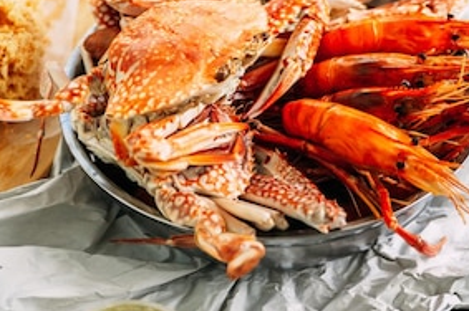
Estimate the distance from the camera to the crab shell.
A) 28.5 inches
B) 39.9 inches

B

